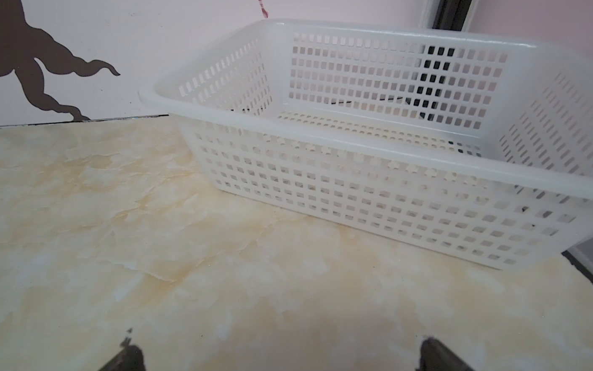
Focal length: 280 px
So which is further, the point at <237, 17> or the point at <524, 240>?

Looks like the point at <237, 17>.

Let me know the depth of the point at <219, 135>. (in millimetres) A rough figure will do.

It's about 224 millimetres away.

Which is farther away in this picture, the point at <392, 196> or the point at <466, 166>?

Probably the point at <392, 196>.

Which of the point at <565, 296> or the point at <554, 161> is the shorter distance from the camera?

It's the point at <565, 296>.

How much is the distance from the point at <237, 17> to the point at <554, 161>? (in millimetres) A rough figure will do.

They're about 419 millimetres apart.

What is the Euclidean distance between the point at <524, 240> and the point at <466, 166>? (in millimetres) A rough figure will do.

Somewhere around 83 millimetres.

